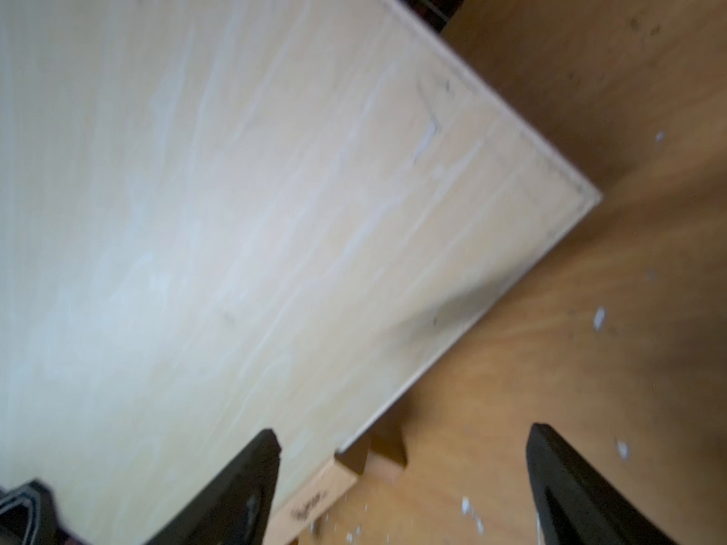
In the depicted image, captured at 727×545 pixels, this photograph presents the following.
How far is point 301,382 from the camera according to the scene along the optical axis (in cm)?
16.2

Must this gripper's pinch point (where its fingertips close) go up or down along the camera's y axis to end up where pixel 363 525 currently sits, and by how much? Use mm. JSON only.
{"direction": "down", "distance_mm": 124}

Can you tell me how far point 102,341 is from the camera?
191 millimetres

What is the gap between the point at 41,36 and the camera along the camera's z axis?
13.4cm

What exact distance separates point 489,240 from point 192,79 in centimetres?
12.7

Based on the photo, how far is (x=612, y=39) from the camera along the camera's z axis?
14.1 cm

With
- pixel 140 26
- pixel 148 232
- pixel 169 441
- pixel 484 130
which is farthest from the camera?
pixel 169 441

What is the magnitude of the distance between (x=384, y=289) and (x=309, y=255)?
35 millimetres

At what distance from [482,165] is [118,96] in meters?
0.15

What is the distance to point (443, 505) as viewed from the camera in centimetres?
16.3

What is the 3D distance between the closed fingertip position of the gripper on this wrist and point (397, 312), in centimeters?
5.2

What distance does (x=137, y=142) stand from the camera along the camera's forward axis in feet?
0.46

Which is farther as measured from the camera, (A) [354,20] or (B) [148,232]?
(B) [148,232]

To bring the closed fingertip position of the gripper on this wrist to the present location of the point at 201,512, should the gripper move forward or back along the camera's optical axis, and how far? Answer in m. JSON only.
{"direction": "back", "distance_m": 0.025}

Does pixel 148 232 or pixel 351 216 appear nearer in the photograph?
pixel 351 216

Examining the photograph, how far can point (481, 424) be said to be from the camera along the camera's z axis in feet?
0.50

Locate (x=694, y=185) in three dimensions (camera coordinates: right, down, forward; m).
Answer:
(0.120, -0.029, 0.099)

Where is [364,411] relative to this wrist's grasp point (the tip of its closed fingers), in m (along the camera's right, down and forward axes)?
(-0.013, 0.016, 0.064)

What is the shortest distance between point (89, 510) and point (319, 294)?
30.1 centimetres

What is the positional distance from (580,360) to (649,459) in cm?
3.5

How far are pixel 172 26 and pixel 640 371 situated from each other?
204mm

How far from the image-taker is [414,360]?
139 mm

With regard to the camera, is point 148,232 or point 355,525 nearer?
point 148,232

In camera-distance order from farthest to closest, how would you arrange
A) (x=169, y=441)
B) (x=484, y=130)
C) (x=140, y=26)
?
(x=169, y=441) → (x=140, y=26) → (x=484, y=130)

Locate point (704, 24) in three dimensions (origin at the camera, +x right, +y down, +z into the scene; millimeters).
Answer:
(136, -93, 108)

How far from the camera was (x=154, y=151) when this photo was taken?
0.453 ft

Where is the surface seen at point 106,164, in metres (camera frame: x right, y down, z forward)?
(-0.113, -0.045, 0.147)
